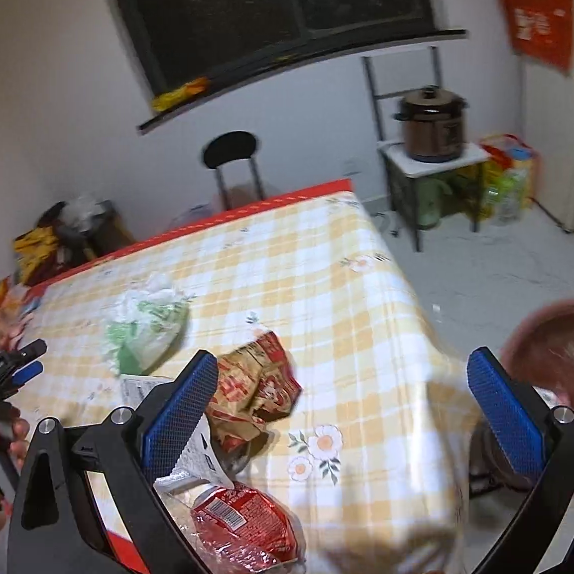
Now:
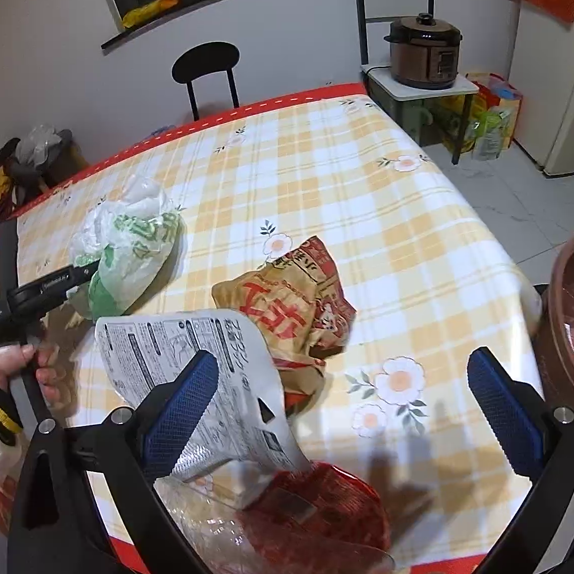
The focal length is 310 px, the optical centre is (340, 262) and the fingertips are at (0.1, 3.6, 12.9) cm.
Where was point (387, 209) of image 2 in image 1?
[340, 305]
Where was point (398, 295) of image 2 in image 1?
[333, 377]
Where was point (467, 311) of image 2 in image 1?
[379, 393]
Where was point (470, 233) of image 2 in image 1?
[395, 328]
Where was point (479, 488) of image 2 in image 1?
[372, 531]
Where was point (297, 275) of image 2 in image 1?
[247, 360]
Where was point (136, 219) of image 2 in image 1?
[154, 305]
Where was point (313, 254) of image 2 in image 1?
[264, 345]
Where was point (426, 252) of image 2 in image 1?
[359, 344]
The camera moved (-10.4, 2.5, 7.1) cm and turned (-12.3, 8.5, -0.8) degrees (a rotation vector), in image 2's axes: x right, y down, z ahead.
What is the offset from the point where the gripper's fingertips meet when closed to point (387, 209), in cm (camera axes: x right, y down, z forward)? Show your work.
Match in image 1: (340, 305)
Lens distortion: small
With the camera's turn undone = (340, 305) rotated by (12.3, -8.5, 0.8) degrees = (294, 238)
Disparity in x = 294 − 387 = -93 px
Pixels from centre = 294 − 340 = -46 px
Depth = (focal length × move right − pixels from centre × move ahead) ÷ disparity = (310 × (-10.4) − (-46) × 7.1) ÷ (-93) = (-3224 − (-326.6)) ÷ (-93) = -2897.4 ÷ (-93) = 31.2 cm
Right of the camera ≈ 4.8 cm
Down from the camera ≈ -5.5 cm
Offset = (right, down, depth) − fingertips = (4.8, -5.5, 31.2) − (0.1, 3.6, 12.9) = (4.7, -9.1, 18.3) cm
Would the fingertips close on that exact spot? no
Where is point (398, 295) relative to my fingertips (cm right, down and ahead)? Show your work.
Match in image 1: (333, 377)
Lens distortion: small
With the camera's turn undone = (333, 377) rotated by (12.3, -8.5, 0.8) degrees = (287, 306)
Disparity in x = 287 − 398 = -111 px
Pixels from centre = 287 − 340 = -53 px
Depth = (focal length × move right − pixels from centre × move ahead) ÷ disparity = (310 × (-10.4) − (-53) × 7.1) ÷ (-111) = (-3224 − (-376.3)) ÷ (-111) = -2847.7 ÷ (-111) = 25.7 cm
Right of the camera = (x − centre x) × depth ÷ focal length = (398 − 340) × 25.7 ÷ 310 = 4.8 cm
Down from the camera = (y − centre y) × depth ÷ focal length = (295 − 262) × 25.7 ÷ 310 = 2.7 cm
Offset = (right, down, depth) − fingertips = (4.8, 2.7, 25.7) − (0.1, 3.6, 12.9) = (4.7, -0.9, 12.8) cm
Would the fingertips close on that exact spot? no
